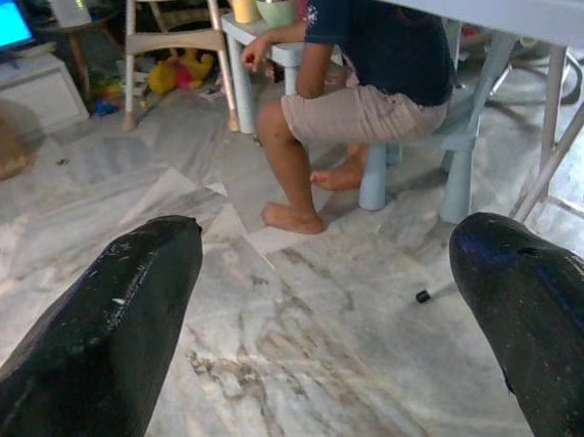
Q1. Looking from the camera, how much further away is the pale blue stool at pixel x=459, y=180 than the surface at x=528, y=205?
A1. 21.4 cm

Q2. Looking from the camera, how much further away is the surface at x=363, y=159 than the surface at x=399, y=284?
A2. 18.8 cm

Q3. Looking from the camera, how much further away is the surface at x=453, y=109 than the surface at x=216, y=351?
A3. 15.6 cm

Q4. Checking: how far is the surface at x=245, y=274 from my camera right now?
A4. 115.7 cm

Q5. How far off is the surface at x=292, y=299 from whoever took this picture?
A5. 107.3 cm

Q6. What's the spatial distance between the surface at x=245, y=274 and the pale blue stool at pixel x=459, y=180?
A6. 63.3 cm

